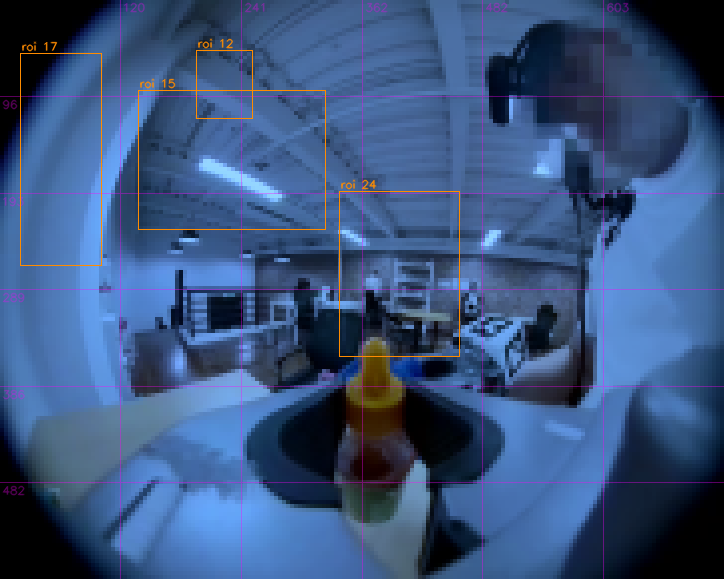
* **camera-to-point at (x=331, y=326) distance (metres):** 1.43
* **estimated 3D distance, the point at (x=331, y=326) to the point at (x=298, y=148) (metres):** 1.84
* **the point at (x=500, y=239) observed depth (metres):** 3.82
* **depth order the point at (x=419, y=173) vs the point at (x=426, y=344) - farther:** point at (x=426, y=344)
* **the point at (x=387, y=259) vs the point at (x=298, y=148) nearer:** point at (x=298, y=148)
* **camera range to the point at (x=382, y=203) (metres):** 3.29
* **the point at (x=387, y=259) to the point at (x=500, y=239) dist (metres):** 3.26
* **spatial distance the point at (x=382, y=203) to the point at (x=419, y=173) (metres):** 1.18
